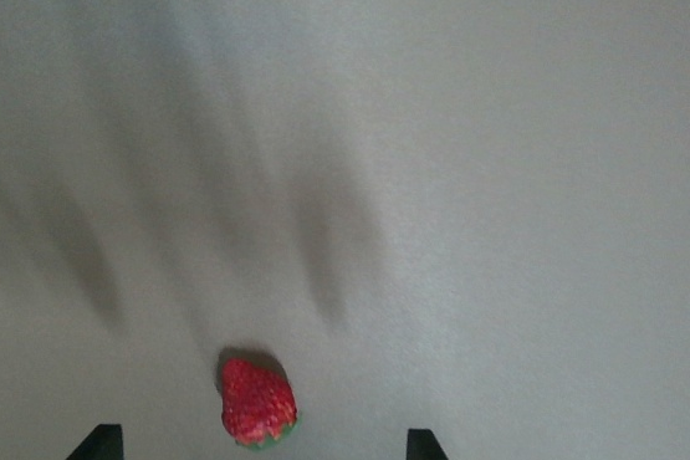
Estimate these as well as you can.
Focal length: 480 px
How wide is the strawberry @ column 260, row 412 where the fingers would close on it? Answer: 3.0 cm.
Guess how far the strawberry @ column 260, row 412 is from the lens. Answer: 19.3 cm.
